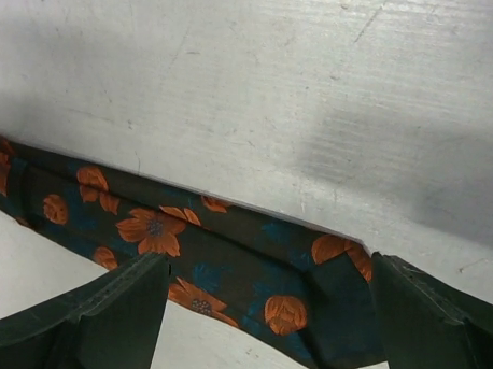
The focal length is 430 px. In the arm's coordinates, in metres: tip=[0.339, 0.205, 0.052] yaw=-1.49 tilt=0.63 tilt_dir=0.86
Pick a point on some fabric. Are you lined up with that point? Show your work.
Fabric: pixel (285, 281)
Spot straight below the gripper: (311, 190)
Error right in the picture ≈ -0.006 m
Error up in the picture ≈ -0.043 m
Picture right, in the arm's axes = (cos(yaw), sin(yaw)) = (cos(-1.49), sin(-1.49)) = (0.081, -0.997)
Picture up, in the arm's axes = (-sin(yaw), cos(yaw)) = (0.997, 0.081)
Move = error right * picture right + error up * picture up = -0.006 * (0.081, -0.997) + (-0.043) * (0.997, 0.081) = (-0.043, 0.002) m
New position = tip + move = (0.339, 0.205) + (-0.043, 0.002) = (0.296, 0.207) m
Length of the move = sqrt((-0.043)^2 + 0.002^2) = 0.043 m
Lined up (within 0.02 m)? 0.043 >= 0.02, so no
